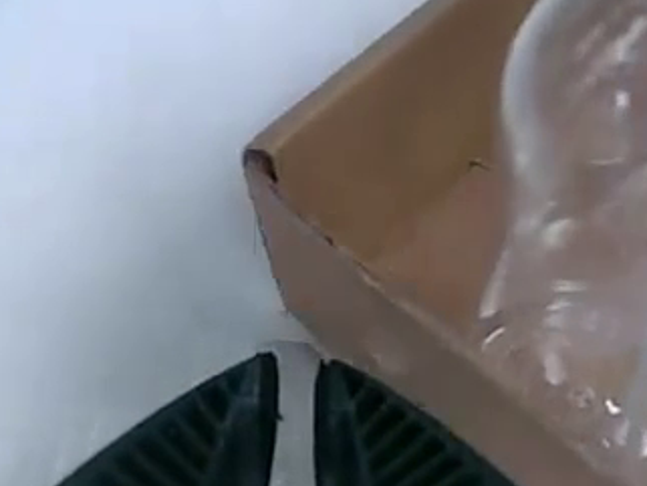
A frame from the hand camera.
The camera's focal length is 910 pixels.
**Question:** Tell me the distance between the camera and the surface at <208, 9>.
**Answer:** 8.7 inches

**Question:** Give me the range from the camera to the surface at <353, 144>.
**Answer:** 6.0 inches

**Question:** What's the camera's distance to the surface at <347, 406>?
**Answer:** 4.8 inches

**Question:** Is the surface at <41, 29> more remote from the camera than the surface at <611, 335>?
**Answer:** Yes

